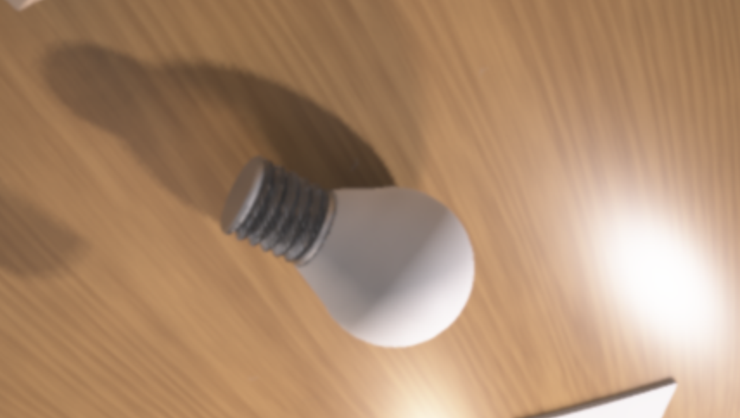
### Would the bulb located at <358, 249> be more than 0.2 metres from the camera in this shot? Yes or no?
No

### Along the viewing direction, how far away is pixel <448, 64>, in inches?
4.7

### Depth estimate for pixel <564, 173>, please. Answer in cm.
14.0

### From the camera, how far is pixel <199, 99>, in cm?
11.2

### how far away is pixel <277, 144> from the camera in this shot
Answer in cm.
12.1

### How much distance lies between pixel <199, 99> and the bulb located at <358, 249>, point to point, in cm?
4.5

